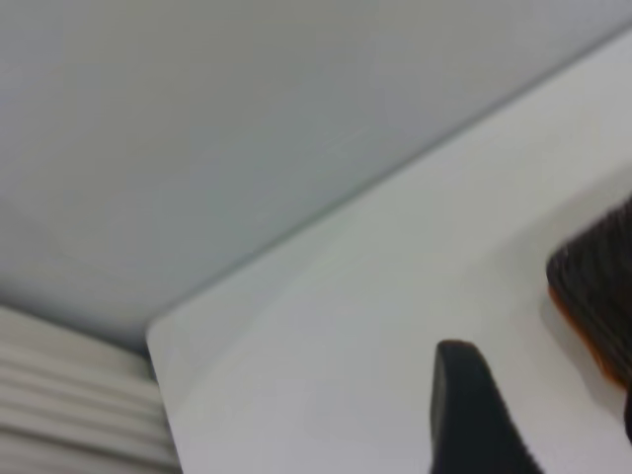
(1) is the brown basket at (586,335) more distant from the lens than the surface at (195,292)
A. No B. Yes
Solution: A
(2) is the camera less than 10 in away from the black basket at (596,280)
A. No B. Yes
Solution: A
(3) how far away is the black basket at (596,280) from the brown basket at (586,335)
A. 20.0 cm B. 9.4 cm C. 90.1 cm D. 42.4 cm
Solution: B
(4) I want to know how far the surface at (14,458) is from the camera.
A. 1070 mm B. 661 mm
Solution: B
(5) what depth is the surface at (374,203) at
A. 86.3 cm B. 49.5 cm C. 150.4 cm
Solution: A
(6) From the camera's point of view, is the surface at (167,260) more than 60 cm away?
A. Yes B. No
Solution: A
